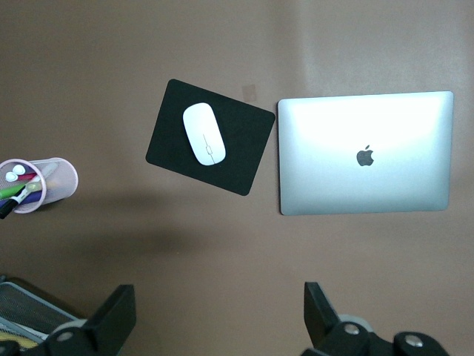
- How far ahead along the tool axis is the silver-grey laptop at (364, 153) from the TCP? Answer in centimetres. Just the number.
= 36
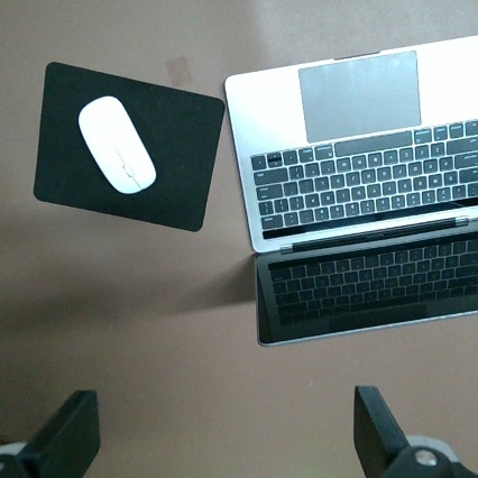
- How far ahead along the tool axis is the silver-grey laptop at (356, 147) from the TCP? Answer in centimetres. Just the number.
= 36
